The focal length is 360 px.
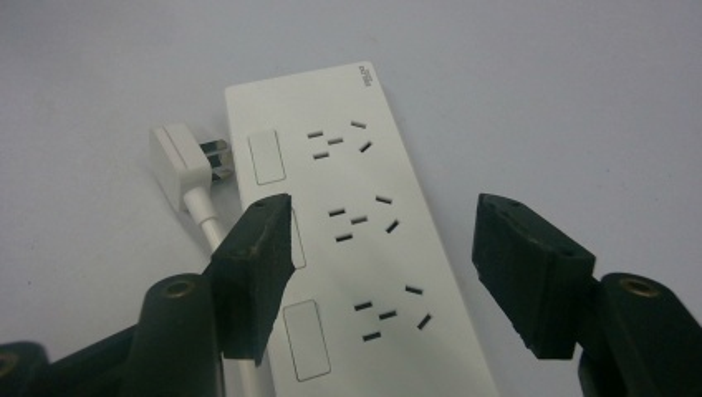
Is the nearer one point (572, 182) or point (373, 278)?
point (373, 278)

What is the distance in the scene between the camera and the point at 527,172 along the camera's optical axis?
210mm

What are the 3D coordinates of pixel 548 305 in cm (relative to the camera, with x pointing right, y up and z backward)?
(4.0, -2.1, -7.1)

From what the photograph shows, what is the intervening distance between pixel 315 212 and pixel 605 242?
160 millimetres

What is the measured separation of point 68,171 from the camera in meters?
0.195

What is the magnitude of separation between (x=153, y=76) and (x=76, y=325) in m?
0.146

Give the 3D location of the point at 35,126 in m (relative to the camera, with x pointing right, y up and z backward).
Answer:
(-0.180, 0.041, -0.205)

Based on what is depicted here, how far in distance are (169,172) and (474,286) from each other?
0.522 ft

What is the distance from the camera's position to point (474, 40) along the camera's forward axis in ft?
0.812

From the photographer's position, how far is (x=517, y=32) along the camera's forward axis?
25.3cm

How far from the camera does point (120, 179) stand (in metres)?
0.195

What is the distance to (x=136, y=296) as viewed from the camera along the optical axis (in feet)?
0.565

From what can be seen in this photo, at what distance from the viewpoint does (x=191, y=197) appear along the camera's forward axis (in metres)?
0.169

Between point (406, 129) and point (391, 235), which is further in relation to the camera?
point (406, 129)

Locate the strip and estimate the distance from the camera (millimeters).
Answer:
(348, 224), 167 millimeters

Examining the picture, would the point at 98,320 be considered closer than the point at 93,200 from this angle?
Yes

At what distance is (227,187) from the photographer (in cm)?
19.6

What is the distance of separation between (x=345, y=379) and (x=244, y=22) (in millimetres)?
227
